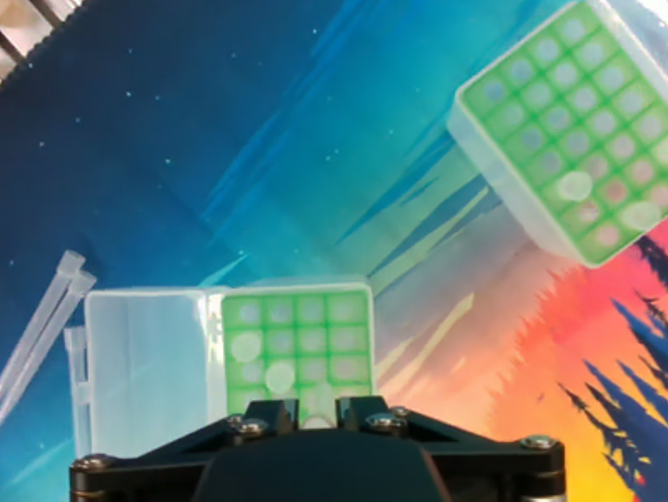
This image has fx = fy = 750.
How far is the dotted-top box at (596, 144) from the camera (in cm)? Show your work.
Physical span ≈ 12.0 cm
Edges: (519, 46), (657, 221)
Span in pixels = sqrt((657 - 519)^2 + (221 - 46)^2) = 223 px
Depth = focal length * physical span / span in pixels = 750 * 12.0 / 223 = 40.4 cm
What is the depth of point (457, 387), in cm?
55.2
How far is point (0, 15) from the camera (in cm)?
55.9
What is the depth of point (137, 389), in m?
0.57
